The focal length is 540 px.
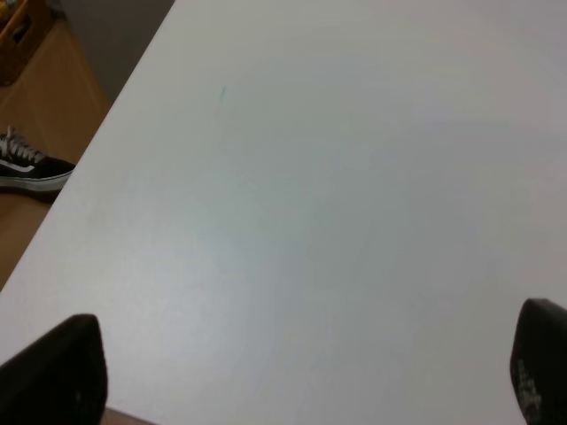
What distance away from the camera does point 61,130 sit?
51.41 inches

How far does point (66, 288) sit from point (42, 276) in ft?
0.064

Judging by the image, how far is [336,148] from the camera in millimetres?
420

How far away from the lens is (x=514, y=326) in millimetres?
359

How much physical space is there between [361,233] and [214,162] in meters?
0.122

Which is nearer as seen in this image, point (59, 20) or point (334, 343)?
point (334, 343)

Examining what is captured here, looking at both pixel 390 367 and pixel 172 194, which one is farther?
pixel 172 194

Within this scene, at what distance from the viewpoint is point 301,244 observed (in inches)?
14.97

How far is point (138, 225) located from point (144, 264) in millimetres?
31

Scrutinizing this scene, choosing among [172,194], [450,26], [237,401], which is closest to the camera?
[237,401]

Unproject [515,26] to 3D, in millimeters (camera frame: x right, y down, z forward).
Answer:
(209, -165, 489)

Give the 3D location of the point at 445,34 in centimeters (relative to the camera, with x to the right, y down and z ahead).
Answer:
(14.4, -15.5, 48.0)

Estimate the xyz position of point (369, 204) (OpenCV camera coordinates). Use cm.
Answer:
(6.5, -0.4, 39.8)

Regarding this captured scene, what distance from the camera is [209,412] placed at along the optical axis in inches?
12.81

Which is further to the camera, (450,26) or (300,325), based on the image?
(450,26)

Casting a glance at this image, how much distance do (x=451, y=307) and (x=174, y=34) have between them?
1.042 feet

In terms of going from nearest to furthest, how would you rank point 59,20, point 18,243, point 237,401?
point 237,401
point 18,243
point 59,20

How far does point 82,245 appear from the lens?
373 mm

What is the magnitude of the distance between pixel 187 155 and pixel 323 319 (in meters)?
0.161

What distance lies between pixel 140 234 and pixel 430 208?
21.0cm

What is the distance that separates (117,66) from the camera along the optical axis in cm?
105.0

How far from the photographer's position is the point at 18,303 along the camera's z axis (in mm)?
353

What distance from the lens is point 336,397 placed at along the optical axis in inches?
13.12
